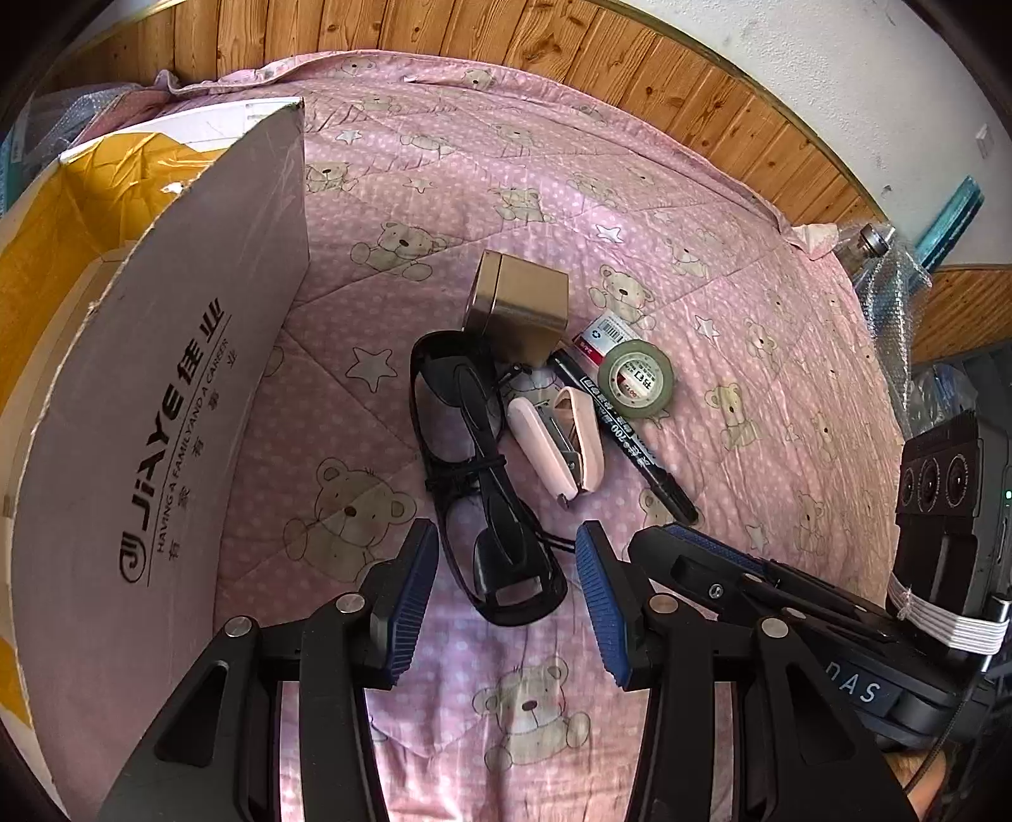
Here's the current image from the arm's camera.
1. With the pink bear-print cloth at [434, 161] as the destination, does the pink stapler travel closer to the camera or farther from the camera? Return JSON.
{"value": "farther"}
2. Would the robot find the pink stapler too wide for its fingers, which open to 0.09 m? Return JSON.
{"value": false}
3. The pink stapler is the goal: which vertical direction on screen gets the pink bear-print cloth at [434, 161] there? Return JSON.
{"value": "down"}
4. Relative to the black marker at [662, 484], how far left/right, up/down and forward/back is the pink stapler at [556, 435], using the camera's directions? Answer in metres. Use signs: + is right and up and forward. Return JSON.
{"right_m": -0.067, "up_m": 0.030, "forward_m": -0.018}
